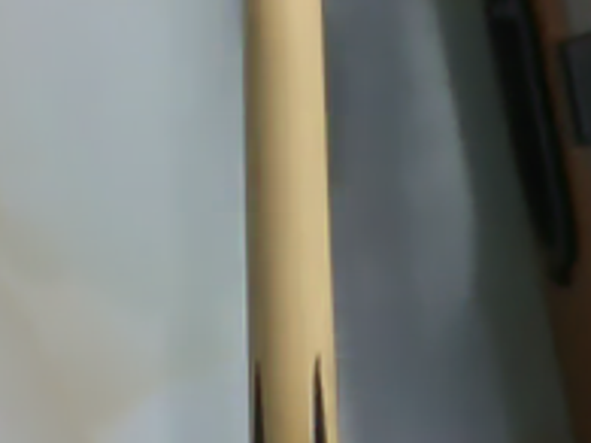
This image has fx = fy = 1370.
Prompt: Estimate depth: the spot at pixel column 471, row 226.
Options: 74.1 centimetres | 36.8 centimetres
Response: 36.8 centimetres

Prompt: Estimate depth: the spot at pixel column 401, row 13.
Options: 13.0 centimetres | 21.7 centimetres | 36.0 centimetres
Response: 36.0 centimetres

Prompt: Estimate depth: the spot at pixel column 77, row 435.
Options: 21.2 centimetres | 63.5 centimetres | 110.0 centimetres | 36.7 centimetres
Response: 36.7 centimetres

Prompt: Estimate depth: the spot at pixel column 465, row 268.
Options: 65.9 centimetres | 20.6 centimetres | 36.9 centimetres
Response: 36.9 centimetres

Prompt: Estimate depth: the spot at pixel column 119, row 329.
Options: 8.7 centimetres | 74.7 centimetres | 36.4 centimetres | 17.8 centimetres
Response: 36.4 centimetres

Prompt: Estimate depth: the spot at pixel column 271, row 10.
Options: 16.5 centimetres | 8.2 centimetres
Response: 16.5 centimetres

Prompt: Guess how far the spot at pixel column 565, row 159 is from the lens.
Options: 56.4 centimetres | 31.8 centimetres
Response: 31.8 centimetres

Prompt: Please give distance of the spot at pixel column 271, row 10 from the spot at pixel column 465, row 268.
Options: 21.3 centimetres | 40.4 centimetres
Response: 21.3 centimetres

